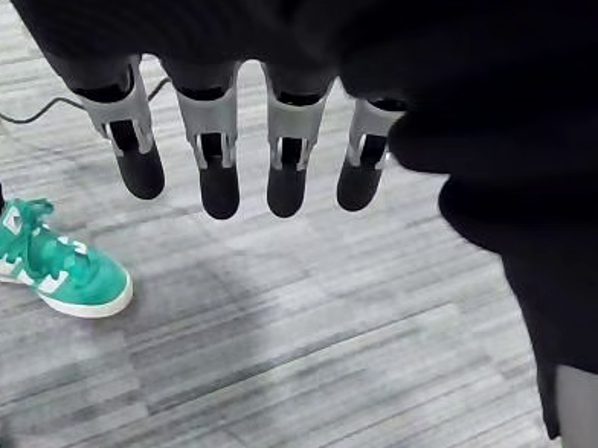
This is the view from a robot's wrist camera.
- camera range to pixel [430, 430]: 21.8 inches
- depth reading for pixel [434, 336]: 24.9 inches
- distance from pixel [491, 421] to pixel [430, 430]: 3.4 inches
- pixel [296, 441]/pixel [263, 259] closer to camera: Pixel [296, 441]
- pixel [392, 253] distance from lens: 27.8 inches
- pixel [491, 421] depth estimate: 22.5 inches
- distance from camera to pixel [293, 363]: 23.0 inches
